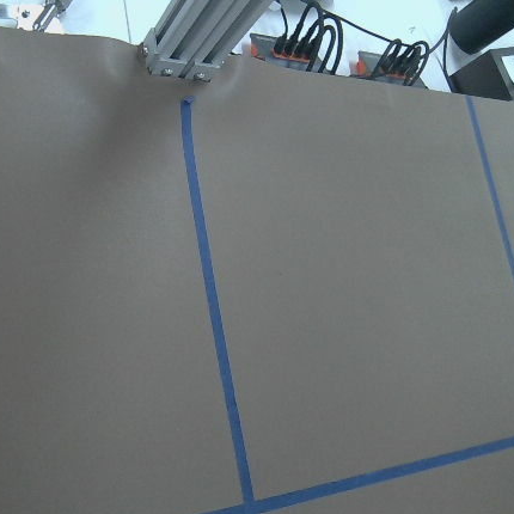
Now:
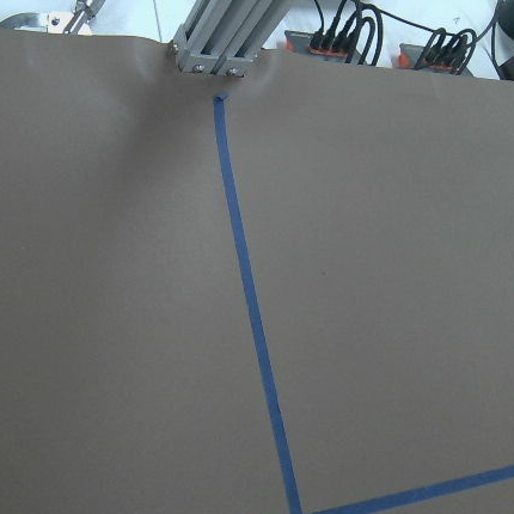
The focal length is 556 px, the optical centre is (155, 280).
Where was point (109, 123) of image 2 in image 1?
[79, 123]
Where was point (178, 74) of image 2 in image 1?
[147, 76]
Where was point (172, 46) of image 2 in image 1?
[142, 48]
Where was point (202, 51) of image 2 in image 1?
[171, 56]
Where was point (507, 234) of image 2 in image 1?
[449, 240]
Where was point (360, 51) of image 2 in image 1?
[321, 58]
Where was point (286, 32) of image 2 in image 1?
[251, 35]
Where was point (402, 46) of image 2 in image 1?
[360, 53]
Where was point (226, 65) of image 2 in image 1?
[194, 69]
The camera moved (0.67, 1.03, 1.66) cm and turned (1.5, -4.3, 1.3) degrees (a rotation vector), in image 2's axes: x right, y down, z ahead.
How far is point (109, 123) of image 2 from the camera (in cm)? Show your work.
In image 1: (79, 123)
Lens distortion: small
With the camera's turn undone = (79, 123) rotated by (-1.5, 4.3, -1.3) degrees = (118, 141)
Shift in y = 141 - 123 = 18 px
Pixels from centre = 141 - 280 = -139 px
Depth = (focal length · move down - pixels from centre · move ahead) / shift = (556 · 1.03 - (-139) · 1.66) / 18 = (572.68 - (-230.74)) / 18 = 803.42 / 18 = 44.6 cm
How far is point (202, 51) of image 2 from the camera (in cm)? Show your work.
In image 1: (171, 56)
Lens distortion: small
With the camera's turn undone = (171, 56) rotated by (-1.5, 4.3, -1.3) degrees = (208, 71)
Shift in y = 71 - 51 = 20 px
Pixels from centre = 71 - 280 = -209 px
Depth = (focal length · move down - pixels from centre · move ahead) / shift = (556 · 1.03 - (-209) · 1.66) / 20 = (572.68 - (-346.94)) / 20 = 919.62 / 20 = 46.0 cm
